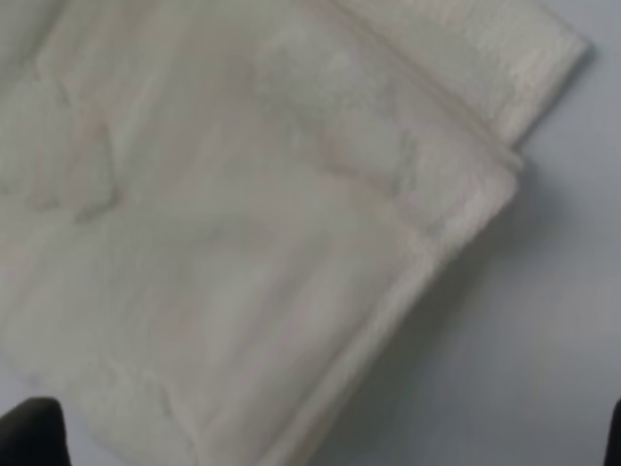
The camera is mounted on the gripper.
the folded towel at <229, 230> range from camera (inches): 6.6
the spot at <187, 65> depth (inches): 6.3
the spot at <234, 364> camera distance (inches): 6.5
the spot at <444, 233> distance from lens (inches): 6.0
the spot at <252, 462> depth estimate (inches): 6.3
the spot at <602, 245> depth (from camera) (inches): 6.2
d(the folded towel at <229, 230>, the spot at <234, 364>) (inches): 1.3
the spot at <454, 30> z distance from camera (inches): 6.0
